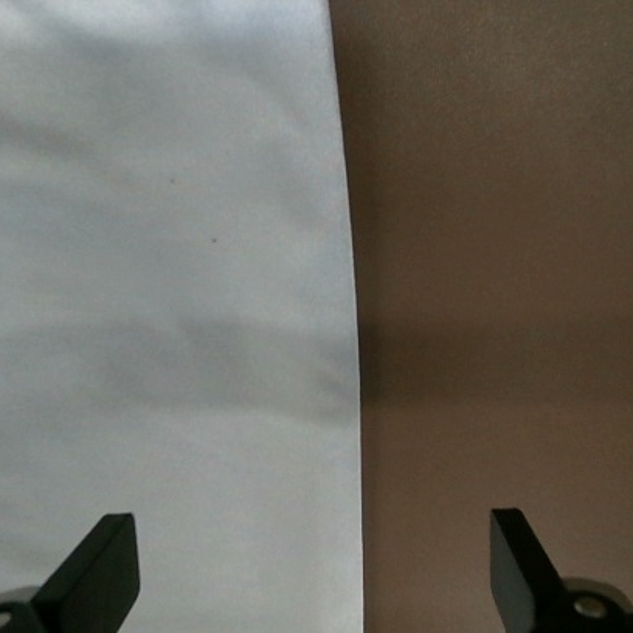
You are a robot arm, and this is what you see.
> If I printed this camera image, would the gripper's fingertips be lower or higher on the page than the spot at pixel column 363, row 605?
In the camera image, the gripper's fingertips appear higher than the spot at pixel column 363, row 605.
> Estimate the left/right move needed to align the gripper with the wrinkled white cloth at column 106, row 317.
Roughly 8.2 cm left for the wrinkled white cloth.
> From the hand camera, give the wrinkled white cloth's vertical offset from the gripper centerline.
4.6 cm up.
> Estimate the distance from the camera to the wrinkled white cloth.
Roughly 22.4 cm.
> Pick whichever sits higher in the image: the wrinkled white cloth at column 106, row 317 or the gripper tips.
The wrinkled white cloth at column 106, row 317 is higher in the image.
